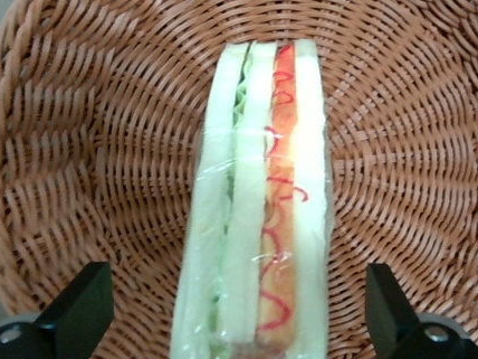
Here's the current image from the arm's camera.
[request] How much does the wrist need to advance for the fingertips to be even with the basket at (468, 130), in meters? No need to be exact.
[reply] 0.08
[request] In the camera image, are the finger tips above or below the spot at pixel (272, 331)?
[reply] above
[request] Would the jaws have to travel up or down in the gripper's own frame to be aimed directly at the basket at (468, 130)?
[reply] up
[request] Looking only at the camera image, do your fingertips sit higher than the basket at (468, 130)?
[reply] no
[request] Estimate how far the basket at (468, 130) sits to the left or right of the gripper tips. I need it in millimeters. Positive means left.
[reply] -121
